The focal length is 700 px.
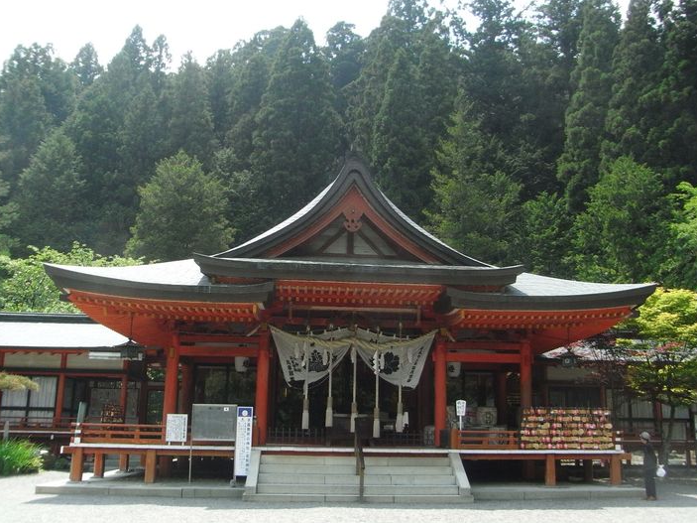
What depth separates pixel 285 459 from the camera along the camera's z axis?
14597 mm

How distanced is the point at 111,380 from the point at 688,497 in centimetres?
1781

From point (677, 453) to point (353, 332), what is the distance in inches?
508

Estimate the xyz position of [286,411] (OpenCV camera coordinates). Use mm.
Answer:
(-1595, 3828, 18036)

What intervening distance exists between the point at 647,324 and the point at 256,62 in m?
45.0

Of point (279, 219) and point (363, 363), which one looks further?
point (279, 219)

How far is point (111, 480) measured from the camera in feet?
50.5

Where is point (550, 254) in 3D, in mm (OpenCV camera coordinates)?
(12034, -413, 41494)

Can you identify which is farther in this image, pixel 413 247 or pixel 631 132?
pixel 631 132

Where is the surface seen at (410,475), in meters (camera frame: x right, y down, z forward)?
(1.26, 4.31, 14.18)

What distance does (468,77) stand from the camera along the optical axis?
55.1m

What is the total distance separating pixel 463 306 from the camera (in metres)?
14.6

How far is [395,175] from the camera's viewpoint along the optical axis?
45770 millimetres

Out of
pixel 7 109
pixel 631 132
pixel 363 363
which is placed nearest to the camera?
pixel 363 363

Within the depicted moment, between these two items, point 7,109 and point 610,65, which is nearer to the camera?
point 610,65

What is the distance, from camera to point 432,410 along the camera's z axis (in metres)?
17.7

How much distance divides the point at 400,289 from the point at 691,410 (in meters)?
12.7

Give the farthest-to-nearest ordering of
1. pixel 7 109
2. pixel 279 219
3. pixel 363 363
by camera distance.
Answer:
pixel 7 109 → pixel 279 219 → pixel 363 363

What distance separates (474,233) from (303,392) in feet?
79.2

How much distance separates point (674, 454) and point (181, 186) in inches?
1286

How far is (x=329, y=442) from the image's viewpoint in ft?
53.5

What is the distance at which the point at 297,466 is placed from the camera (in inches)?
566

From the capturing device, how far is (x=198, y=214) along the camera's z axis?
147 feet
